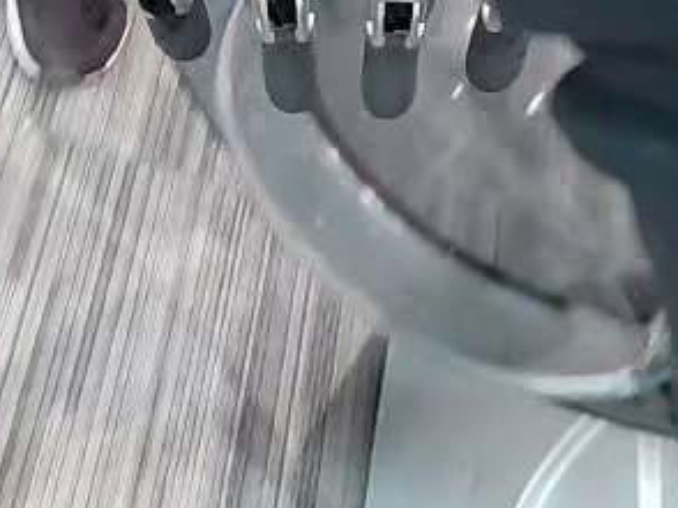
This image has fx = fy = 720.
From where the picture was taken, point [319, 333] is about 65cm away.
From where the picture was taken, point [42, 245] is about 56cm away.
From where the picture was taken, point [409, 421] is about 59cm away.
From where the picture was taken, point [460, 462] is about 53cm away.
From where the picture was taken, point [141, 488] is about 57cm away.
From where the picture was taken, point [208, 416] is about 60cm away.
